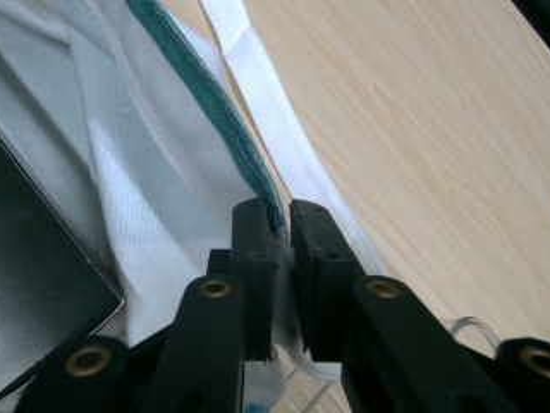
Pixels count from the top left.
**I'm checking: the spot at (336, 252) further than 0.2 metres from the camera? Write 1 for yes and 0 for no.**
0

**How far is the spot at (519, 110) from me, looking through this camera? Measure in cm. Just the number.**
29.0

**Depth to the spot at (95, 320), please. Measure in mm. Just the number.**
113

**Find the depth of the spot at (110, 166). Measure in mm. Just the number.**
135

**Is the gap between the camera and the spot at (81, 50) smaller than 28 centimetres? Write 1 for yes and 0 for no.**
1

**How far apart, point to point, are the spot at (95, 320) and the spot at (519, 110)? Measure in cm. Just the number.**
31.4

